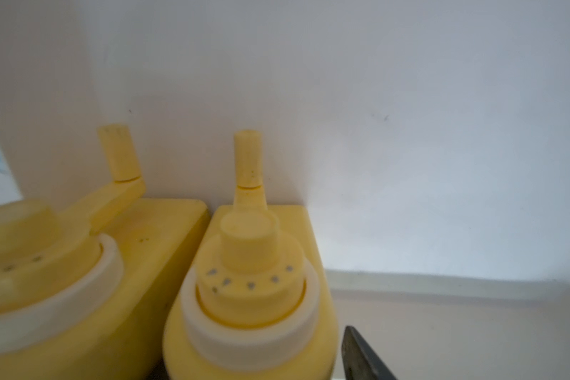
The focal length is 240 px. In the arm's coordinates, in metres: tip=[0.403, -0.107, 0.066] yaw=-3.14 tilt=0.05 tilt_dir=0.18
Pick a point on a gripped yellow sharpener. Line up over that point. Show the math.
Gripped yellow sharpener: pixel (55, 310)
Where the gripper would land: (277, 258)
Error right in the image ≈ -0.047 m
Error up in the image ≈ 0.045 m (measured in the arm's xy plane; from this camera angle, the point appears below the landing spot)
Image right, in the arm's axes = (cos(yaw), sin(yaw)) = (cos(-3.14), sin(-3.14)) = (-1.000, -0.002)
Image up, in the arm's axes = (-sin(yaw), cos(yaw)) = (0.002, -1.000)
Move = error right × image right + error up × image up = -0.047 × (-1.000, -0.002) + 0.045 × (0.002, -1.000) = (0.047, -0.045) m
Target = tip + move = (0.403, -0.107) + (0.047, -0.045) = (0.450, -0.152) m
Distance to move = √(0.047² + (-0.045)²) = 0.065 m
Lined up before the move (within 0.02 m)? 0.065 ≥ 0.02, so no
